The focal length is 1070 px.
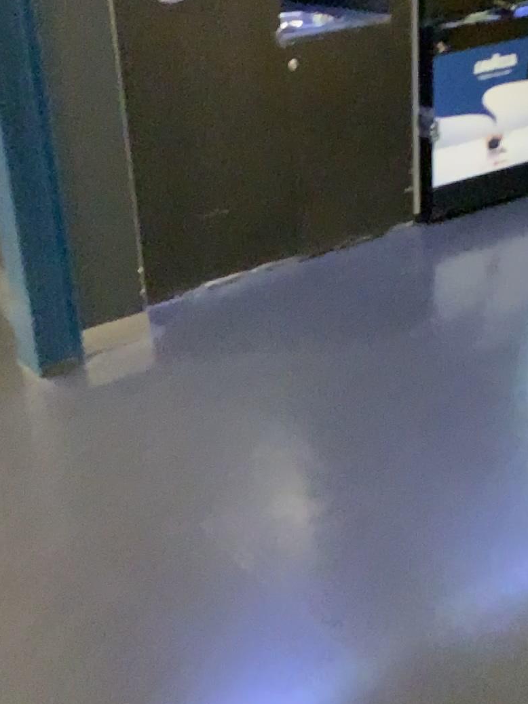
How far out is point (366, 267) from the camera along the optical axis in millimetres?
3899

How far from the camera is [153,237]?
3643 millimetres

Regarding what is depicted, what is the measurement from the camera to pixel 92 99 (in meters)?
3.21

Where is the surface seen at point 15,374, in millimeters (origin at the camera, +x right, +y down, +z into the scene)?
(-764, 67, 3328)

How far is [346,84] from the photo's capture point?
152 inches

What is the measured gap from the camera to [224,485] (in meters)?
2.69

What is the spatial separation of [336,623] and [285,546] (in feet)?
0.91

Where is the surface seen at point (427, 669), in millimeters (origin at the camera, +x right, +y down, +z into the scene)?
(309, 594, 2078)

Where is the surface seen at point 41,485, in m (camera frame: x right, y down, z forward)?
(-0.56, 0.33, 2.74)

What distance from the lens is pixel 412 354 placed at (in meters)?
3.27

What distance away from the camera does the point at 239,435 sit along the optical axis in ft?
9.54

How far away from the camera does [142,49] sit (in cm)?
337

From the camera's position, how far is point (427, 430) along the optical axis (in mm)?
2869
